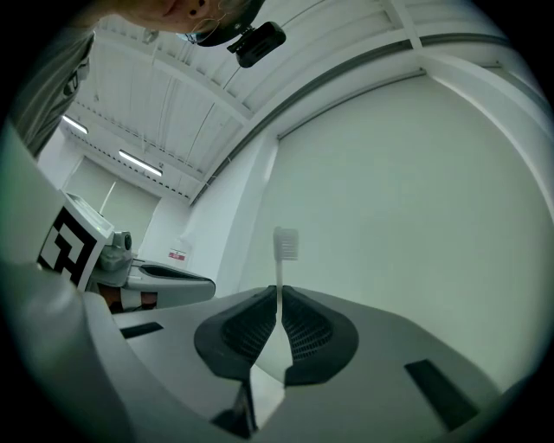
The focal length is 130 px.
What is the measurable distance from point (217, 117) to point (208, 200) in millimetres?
1286

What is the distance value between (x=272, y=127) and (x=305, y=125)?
417 millimetres

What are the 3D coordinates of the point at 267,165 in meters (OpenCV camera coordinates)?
(-0.110, -0.514, 1.156)

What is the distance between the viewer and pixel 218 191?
161.1 cm

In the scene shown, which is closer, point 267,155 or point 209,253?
point 209,253

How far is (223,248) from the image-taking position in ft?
2.501

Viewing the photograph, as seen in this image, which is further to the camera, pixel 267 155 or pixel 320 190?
pixel 267 155

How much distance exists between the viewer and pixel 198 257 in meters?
1.108

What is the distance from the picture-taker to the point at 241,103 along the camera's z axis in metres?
1.296

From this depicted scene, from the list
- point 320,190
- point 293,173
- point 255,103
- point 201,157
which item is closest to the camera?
point 320,190

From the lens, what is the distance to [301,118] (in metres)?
1.162

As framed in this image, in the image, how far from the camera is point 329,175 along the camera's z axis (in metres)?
0.648

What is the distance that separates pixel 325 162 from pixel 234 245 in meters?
0.758

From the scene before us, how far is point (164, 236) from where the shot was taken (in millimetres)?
3252

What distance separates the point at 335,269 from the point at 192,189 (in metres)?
4.230

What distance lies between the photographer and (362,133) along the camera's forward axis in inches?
23.51

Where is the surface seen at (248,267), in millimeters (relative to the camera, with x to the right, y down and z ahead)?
(-186, 290, 772)

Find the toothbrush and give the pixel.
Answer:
[280, 275]
